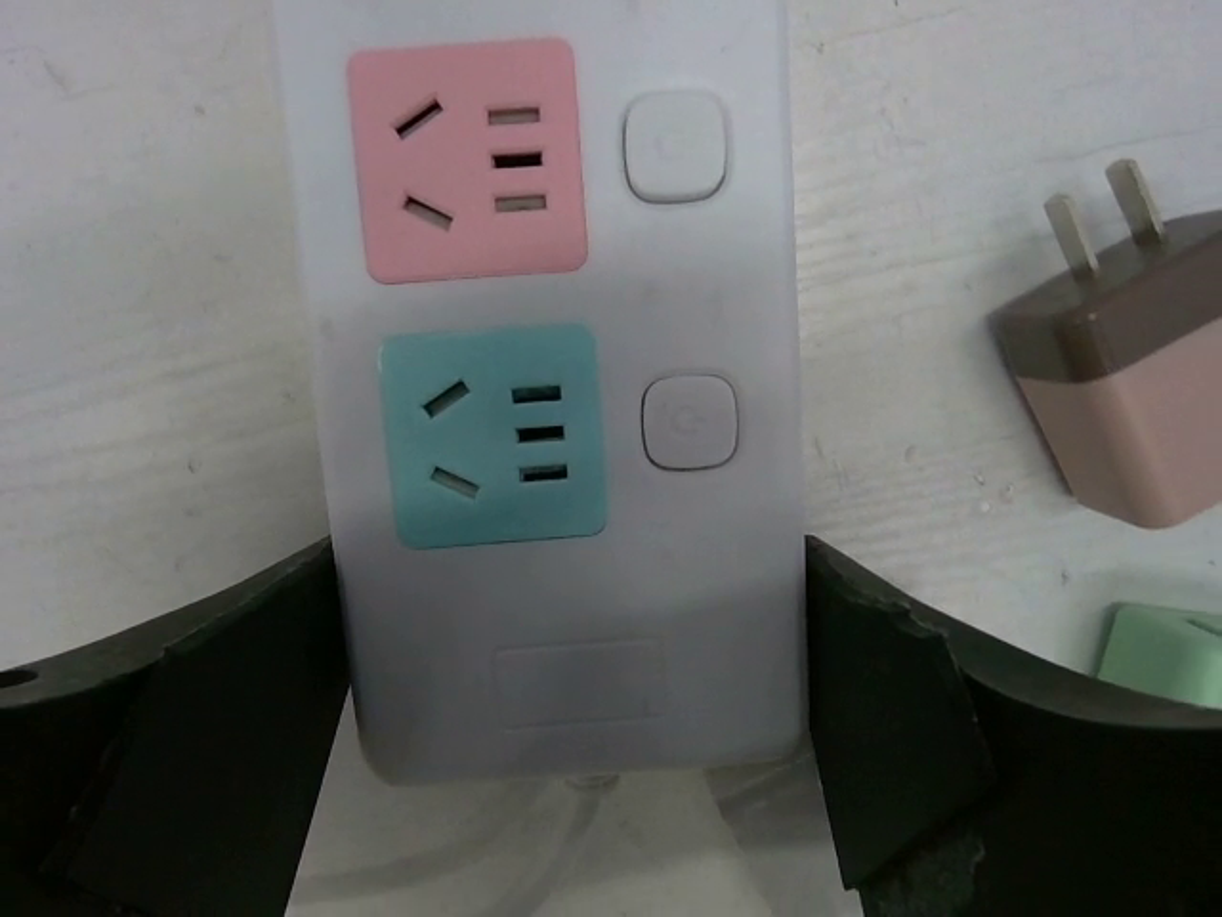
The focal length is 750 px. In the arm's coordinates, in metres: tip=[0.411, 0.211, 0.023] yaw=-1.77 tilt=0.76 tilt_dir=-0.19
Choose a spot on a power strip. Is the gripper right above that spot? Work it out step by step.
Power strip: at (552, 383)
Going straight down, the gripper lands at: (580, 553)
Error right in the image ≈ -0.004 m
Error up in the image ≈ 0.034 m
Image right, in the arm's axes = (cos(yaw), sin(yaw)) = (cos(-1.77), sin(-1.77)) = (-0.198, -0.980)
Image up, in the arm's axes = (-sin(yaw), cos(yaw)) = (0.980, -0.198)
Move = error right × image right + error up × image up = -0.004 × (-0.198, -0.980) + 0.034 × (0.980, -0.198) = (0.034, -0.003) m
Target = tip + move = (0.411, 0.211) + (0.034, -0.003) = (0.445, 0.208) m
Distance to move = √(0.034² + (-0.003)²) = 0.034 m
Lined up (within 0.02 m)? 0.034 ≥ 0.02, so no
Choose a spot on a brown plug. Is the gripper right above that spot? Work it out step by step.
Brown plug: at (1127, 409)
Going straight down, the gripper lands at: (580, 553)
Error right in the image ≈ 0.094 m
Error up in the image ≈ 0.031 m
Image right, in the arm's axes = (cos(yaw), sin(yaw)) = (cos(-1.77), sin(-1.77)) = (-0.198, -0.980)
Image up, in the arm's axes = (-sin(yaw), cos(yaw)) = (0.980, -0.198)
Move = error right × image right + error up × image up = 0.094 × (-0.198, -0.980) + 0.031 × (0.980, -0.198) = (0.012, -0.098) m
Target = tip + move = (0.411, 0.211) + (0.012, -0.098) = (0.423, 0.113) m
Distance to move = √(0.012² + (-0.098)²) = 0.099 m
Lined up (within 0.02 m)? 0.099 ≥ 0.02, so no
